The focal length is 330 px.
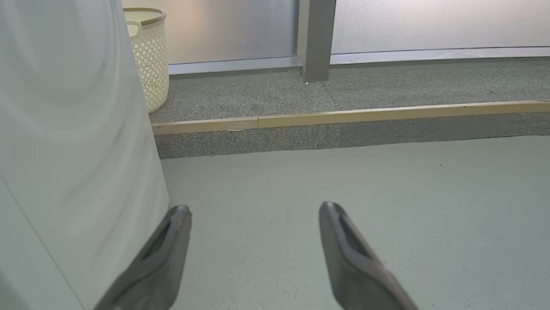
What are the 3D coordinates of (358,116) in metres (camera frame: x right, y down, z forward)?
(0.260, -0.121, 1.045)

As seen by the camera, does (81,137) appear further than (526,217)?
No

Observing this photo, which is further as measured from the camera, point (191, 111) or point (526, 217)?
point (191, 111)

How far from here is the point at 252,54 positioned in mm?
1185

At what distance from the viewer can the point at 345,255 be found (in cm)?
8.9

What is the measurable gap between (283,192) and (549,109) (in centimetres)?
93.9

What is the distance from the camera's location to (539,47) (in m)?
1.301

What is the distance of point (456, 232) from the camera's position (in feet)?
2.570

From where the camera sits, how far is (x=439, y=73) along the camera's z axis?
1.229m

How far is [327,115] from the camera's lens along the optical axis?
1.029 m

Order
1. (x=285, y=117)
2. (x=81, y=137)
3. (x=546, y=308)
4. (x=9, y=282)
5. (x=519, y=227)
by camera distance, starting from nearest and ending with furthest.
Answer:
(x=9, y=282) < (x=81, y=137) < (x=546, y=308) < (x=519, y=227) < (x=285, y=117)

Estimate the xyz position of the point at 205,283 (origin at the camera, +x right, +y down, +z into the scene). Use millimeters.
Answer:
(-142, 261, 641)

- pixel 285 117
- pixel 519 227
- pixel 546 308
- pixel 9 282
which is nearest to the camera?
pixel 9 282

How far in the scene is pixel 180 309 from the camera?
1.935 ft

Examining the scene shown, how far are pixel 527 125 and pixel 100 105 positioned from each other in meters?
1.302

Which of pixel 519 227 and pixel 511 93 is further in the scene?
pixel 511 93

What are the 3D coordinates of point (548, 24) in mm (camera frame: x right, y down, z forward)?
(1022, -489, 1250)

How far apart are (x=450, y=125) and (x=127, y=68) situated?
100.4 cm

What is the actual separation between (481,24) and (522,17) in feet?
0.517

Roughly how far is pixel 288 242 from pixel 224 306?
21.1 centimetres

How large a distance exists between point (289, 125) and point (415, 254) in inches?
20.12

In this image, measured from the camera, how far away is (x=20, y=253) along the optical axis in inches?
10.89

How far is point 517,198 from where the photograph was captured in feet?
2.919
